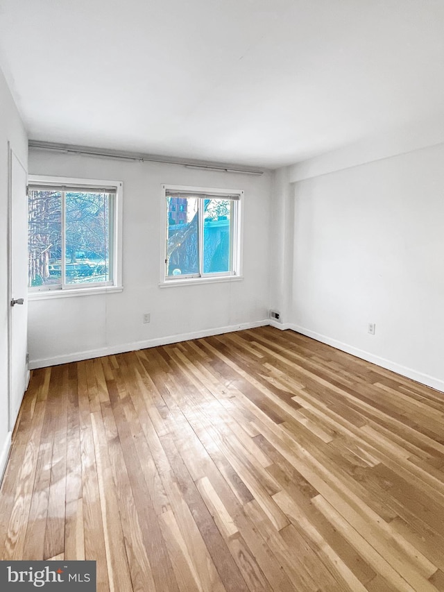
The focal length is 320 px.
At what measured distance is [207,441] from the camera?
2256 millimetres

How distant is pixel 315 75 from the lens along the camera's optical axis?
2033mm

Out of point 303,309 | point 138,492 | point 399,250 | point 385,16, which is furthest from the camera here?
point 303,309

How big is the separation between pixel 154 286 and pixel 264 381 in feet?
6.19

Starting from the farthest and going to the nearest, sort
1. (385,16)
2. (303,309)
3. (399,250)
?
(303,309) → (399,250) → (385,16)

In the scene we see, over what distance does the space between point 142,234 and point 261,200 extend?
1.93 metres

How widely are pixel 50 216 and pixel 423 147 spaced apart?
12.5 ft

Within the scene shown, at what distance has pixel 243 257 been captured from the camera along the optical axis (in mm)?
4789

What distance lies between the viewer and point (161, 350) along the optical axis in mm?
4055

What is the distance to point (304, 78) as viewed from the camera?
2.06 m

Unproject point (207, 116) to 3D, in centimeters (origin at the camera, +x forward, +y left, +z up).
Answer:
(272, 12, 153)

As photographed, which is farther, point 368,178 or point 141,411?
point 368,178

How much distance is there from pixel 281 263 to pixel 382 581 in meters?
3.94

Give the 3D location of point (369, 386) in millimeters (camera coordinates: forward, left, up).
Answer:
(3090, -1429, -881)

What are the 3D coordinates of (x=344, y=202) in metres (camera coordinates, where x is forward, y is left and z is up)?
(3.90, -1.50, 1.15)

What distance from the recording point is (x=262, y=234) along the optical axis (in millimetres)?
4930

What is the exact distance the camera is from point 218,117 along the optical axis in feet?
8.99

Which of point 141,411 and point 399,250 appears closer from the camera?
point 141,411

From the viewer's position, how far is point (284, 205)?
4.71 m

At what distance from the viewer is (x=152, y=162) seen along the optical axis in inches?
155

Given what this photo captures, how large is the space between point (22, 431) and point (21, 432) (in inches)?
0.7

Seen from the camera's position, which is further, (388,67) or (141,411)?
(141,411)

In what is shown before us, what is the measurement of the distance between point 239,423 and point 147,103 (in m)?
2.56
